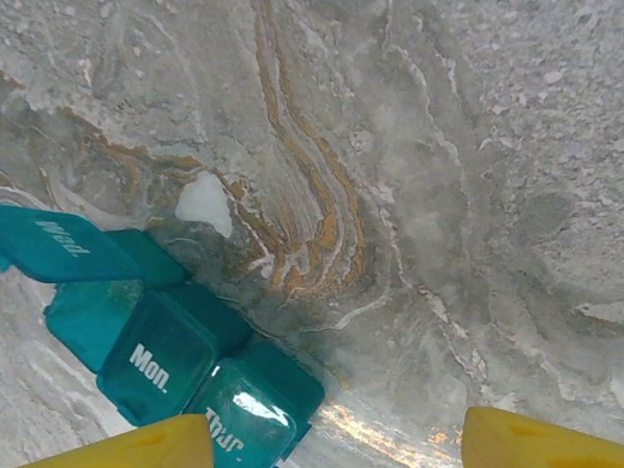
The depth of the spot at (99,31) is 16.0 cm.
Between the spot at (574,246) and the spot at (309,388), the one that comes first in depth is the spot at (574,246).
Seen from the camera, the spot at (607,321) lies at a depth of 10.8 cm.
Measured from the camera, the spot at (496,297) is 11.8 cm away.
From the viewpoint of this photo, the spot at (359,95) is 12.8 cm away.
The estimated depth of the spot at (167,280) from the camera is 14.1 cm.
As the crow flies, the spot at (574,246) to the spot at (496,297) is 2.2 cm.
The 3D distance between the spot at (99,31) and the spot at (309,388) comes to 13.4 cm.
